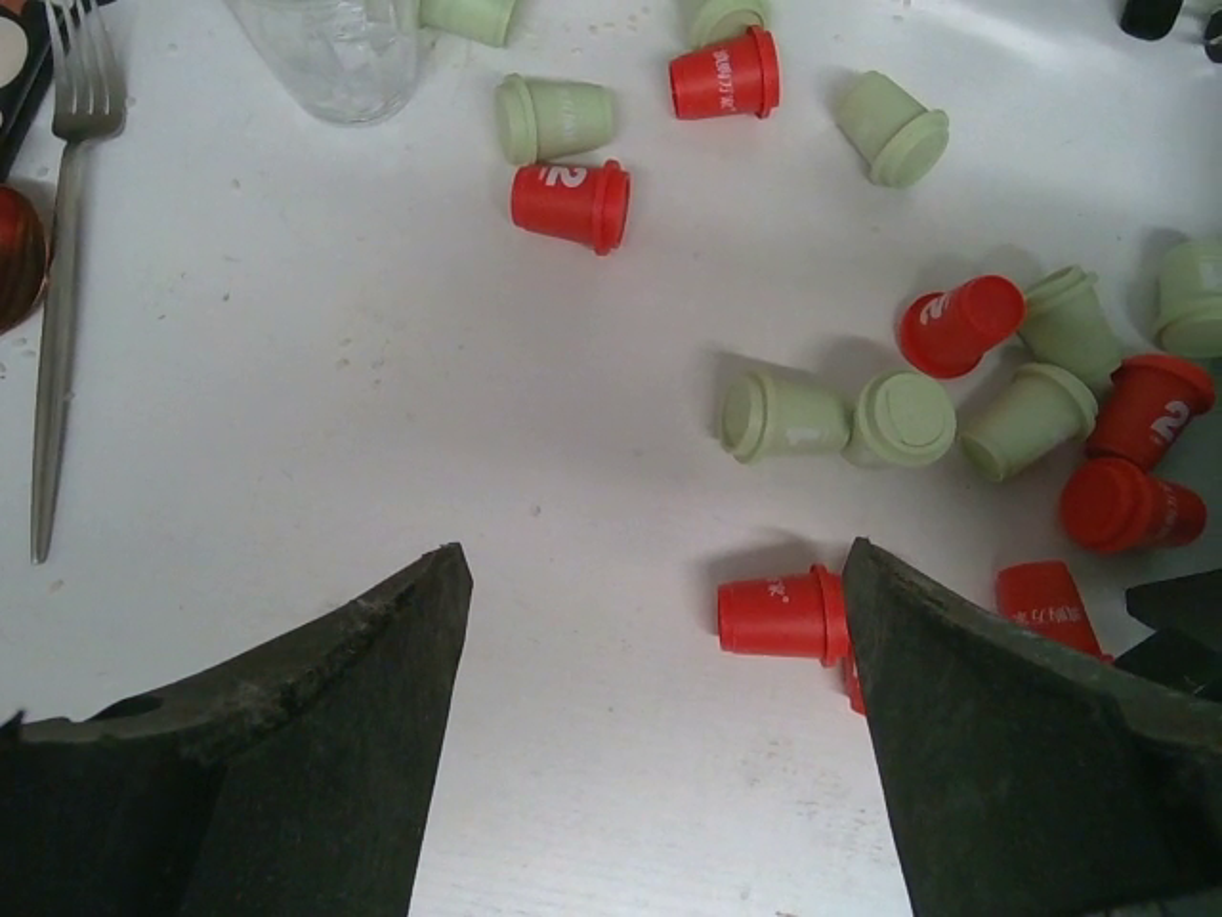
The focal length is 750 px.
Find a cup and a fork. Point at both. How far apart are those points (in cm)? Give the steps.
Cup: at (948, 329), depth ≈ 28.6 cm
Fork: at (90, 94), depth ≈ 30.3 cm
Gap in the image plane ≈ 35.7 cm
Depth gap = 30.3 - 28.6 = 1.7 cm
Straight-line distance = sqrt(gap in the image plane^2 + depth gap^2) = sqrt(35.7^2 + 1.7^2) = 35.7 cm
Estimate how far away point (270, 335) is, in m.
0.293
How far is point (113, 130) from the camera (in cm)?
30.3
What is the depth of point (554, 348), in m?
0.301
